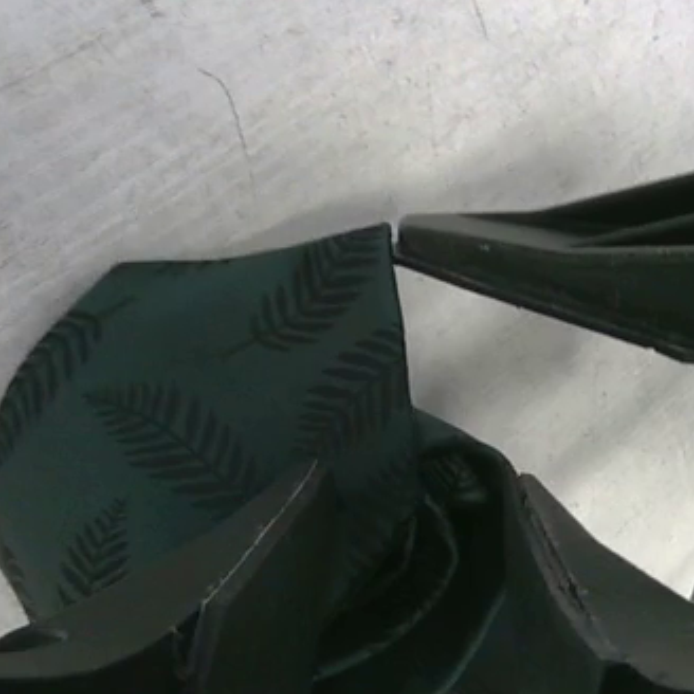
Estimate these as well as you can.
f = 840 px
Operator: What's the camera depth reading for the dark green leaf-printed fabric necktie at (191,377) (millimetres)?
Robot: About 164 mm from the camera.
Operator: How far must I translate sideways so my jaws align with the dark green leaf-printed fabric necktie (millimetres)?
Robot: Estimate: 45 mm to the left.
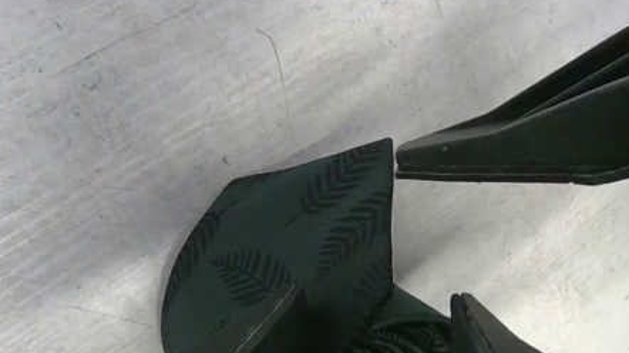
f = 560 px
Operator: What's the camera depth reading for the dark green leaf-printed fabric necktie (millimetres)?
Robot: About 161 mm from the camera.
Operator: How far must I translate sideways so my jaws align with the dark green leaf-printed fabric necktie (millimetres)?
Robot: Estimate: 20 mm to the left.
